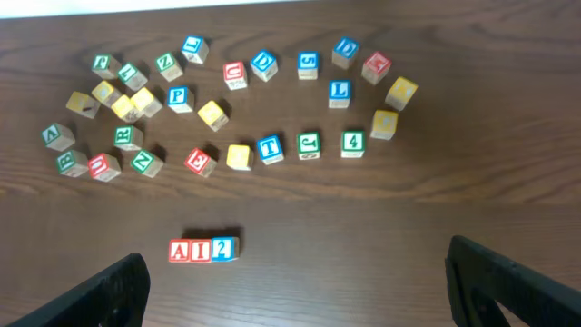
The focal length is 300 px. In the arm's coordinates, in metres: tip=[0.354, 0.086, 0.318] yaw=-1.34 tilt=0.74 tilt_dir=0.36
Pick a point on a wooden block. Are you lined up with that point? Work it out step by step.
Wooden block: at (103, 163)
Where the gripper would land if lowered straight down: (315, 258)
Error right in the picture ≈ -0.315 m
Error up in the picture ≈ 0.133 m
Picture right, in the arm's axes = (cos(yaw), sin(yaw)) = (cos(-1.34), sin(-1.34)) = (0.229, -0.973)
Picture up, in the arm's axes = (-sin(yaw), cos(yaw)) = (0.973, 0.229)
Move = error right · picture right + error up · picture up = -0.315 · (0.229, -0.973) + 0.133 · (0.973, 0.229) = (0.057, 0.337) m
New position = tip + move = (0.354, 0.086) + (0.057, 0.337) = (0.411, 0.423) m
Length of the move = √(0.057² + 0.337²) = 0.342 m
Lined up (within 0.02 m)? 0.342 ≥ 0.02, so no
